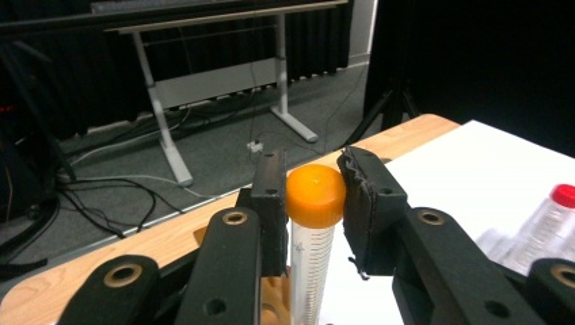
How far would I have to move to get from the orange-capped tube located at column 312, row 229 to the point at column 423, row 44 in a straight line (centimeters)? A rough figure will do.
147 centimeters

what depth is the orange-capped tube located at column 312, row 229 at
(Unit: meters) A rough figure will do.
0.09 meters

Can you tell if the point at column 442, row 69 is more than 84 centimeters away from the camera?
Yes

